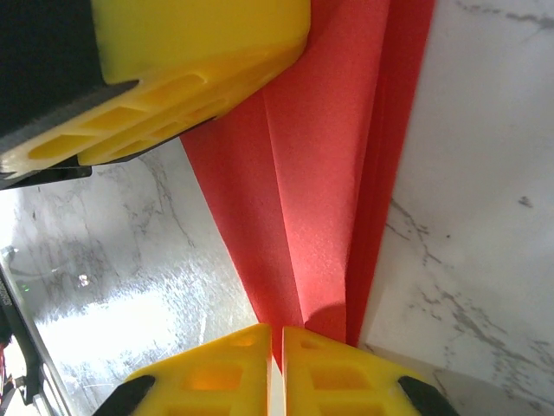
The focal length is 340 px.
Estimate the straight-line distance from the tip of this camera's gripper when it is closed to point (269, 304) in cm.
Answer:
1.0

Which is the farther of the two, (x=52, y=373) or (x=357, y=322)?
(x=52, y=373)

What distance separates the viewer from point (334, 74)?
7.2 cm

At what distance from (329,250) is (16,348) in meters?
0.396

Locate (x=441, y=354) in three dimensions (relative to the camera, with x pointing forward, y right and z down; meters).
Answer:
(0.069, 0.033, 0.029)

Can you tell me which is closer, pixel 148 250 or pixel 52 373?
pixel 148 250

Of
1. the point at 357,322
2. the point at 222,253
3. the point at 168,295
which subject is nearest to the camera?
the point at 357,322

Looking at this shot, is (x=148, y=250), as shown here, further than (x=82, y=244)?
No

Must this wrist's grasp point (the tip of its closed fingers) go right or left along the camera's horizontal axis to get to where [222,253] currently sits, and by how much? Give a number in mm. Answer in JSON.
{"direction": "left", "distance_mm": 18}

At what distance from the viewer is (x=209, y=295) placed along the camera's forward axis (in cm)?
12.0

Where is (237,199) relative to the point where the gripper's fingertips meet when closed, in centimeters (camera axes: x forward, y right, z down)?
(0.5, -1.2, -3.9)

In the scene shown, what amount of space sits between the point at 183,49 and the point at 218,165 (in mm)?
54

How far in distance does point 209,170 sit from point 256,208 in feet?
0.071

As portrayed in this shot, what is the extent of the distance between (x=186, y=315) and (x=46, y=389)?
0.284 meters

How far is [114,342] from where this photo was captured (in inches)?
7.27

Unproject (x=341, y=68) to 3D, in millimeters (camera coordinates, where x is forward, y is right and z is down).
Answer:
(70, 13, -29)

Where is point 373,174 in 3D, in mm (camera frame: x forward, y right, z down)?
(71, 20, -8)

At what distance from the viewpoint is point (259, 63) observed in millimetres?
64

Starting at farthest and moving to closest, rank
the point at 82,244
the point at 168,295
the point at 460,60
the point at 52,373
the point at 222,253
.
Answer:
1. the point at 52,373
2. the point at 82,244
3. the point at 168,295
4. the point at 222,253
5. the point at 460,60

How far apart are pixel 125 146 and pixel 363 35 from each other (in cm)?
6.2

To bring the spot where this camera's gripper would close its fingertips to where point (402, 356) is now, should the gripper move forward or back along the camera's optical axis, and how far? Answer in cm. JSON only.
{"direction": "back", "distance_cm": 1.9}

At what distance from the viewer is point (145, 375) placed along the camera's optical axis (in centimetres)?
6.3

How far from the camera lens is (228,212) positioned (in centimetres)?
10.2

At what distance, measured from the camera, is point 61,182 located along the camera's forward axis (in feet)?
0.669

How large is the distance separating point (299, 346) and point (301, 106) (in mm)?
54

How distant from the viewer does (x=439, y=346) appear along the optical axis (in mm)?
69

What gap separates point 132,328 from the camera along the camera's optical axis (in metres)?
0.166
